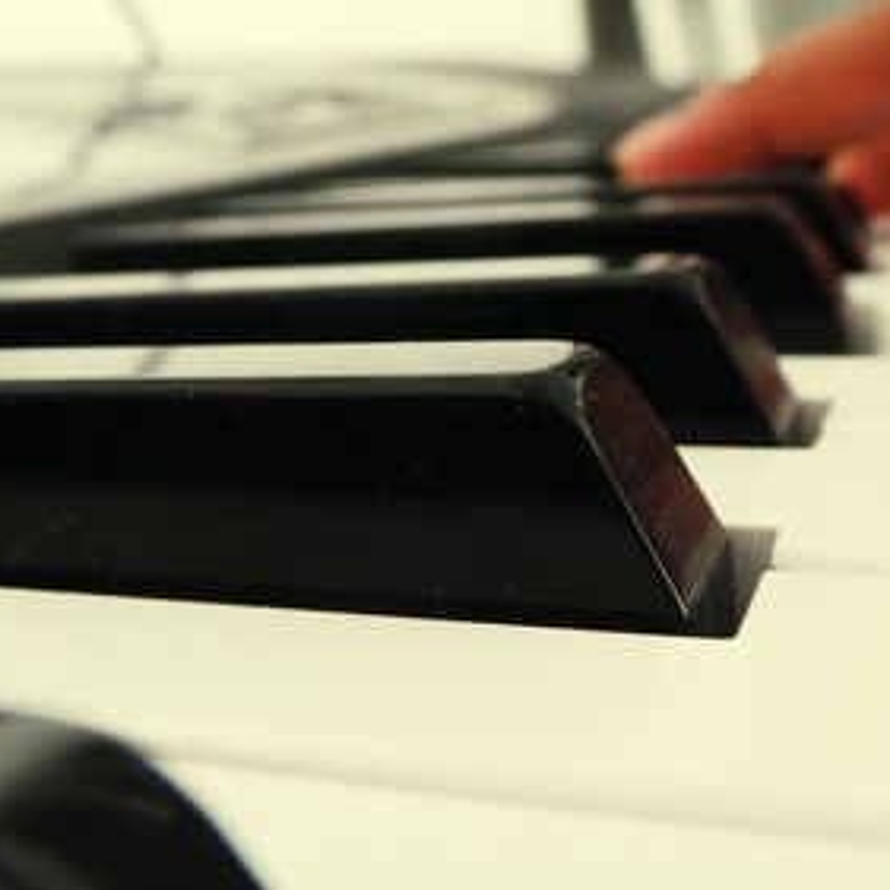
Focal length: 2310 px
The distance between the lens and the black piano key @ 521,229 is 233 millimetres.
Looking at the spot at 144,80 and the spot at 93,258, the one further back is the spot at 144,80.
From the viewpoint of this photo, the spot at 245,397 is 170 millimetres away.
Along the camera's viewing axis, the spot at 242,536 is 168 millimetres out.
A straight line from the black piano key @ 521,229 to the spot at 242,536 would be 74 millimetres long.
